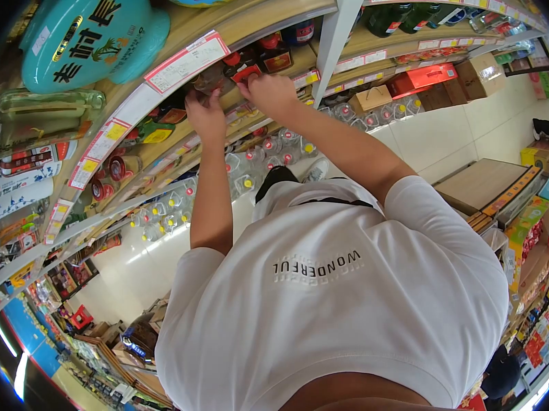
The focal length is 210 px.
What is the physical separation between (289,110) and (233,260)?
0.278 metres

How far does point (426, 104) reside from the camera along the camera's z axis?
110.0cm

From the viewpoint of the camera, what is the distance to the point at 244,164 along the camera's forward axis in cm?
138.0

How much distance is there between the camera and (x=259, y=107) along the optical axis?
1.252 feet

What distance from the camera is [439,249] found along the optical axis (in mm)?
175

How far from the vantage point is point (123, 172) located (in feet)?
1.437

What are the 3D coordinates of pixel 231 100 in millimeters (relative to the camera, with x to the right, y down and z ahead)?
(-101, -242, 440)

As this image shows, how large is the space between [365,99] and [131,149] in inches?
42.13

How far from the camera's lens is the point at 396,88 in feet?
2.874

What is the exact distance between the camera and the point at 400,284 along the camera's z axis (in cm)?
16.7

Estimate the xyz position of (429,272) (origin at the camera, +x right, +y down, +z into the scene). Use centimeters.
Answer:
(15.3, 6.7, 16.0)

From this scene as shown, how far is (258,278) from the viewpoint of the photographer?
9.19 inches

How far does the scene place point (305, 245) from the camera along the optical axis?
10.55 inches

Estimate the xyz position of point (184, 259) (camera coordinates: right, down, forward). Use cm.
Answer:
(-16.5, 9.8, 35.1)
